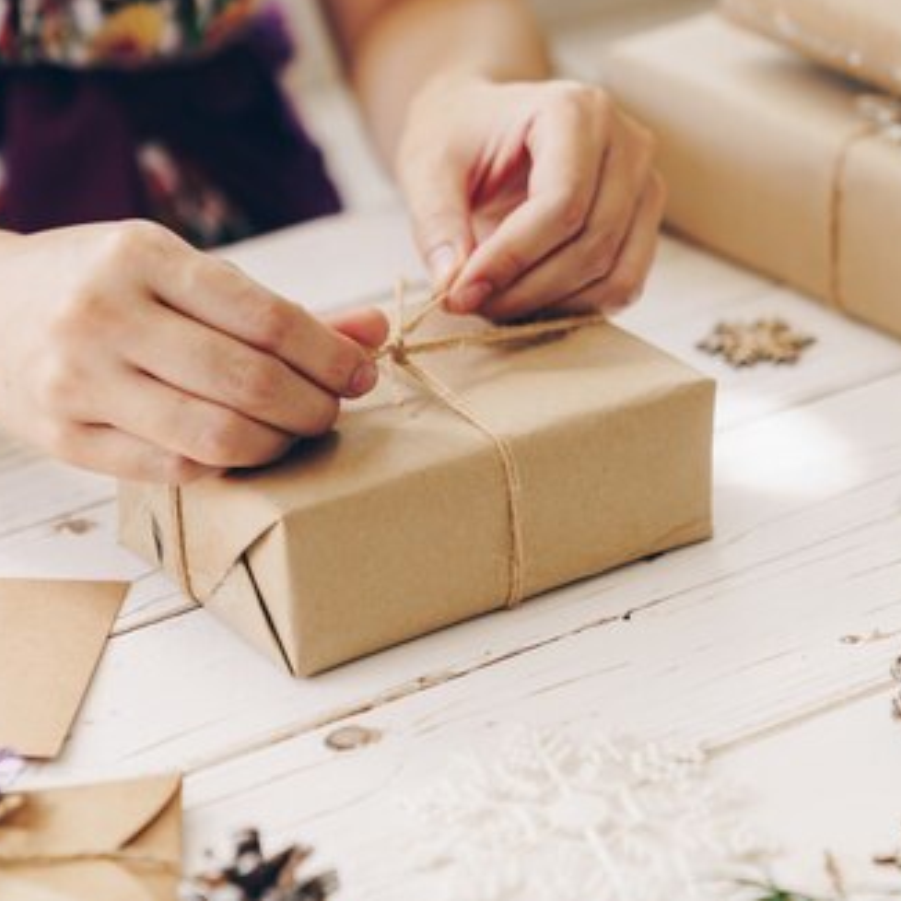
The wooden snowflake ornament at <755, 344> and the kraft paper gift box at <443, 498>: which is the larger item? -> the kraft paper gift box
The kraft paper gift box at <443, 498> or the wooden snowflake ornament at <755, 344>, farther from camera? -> the wooden snowflake ornament
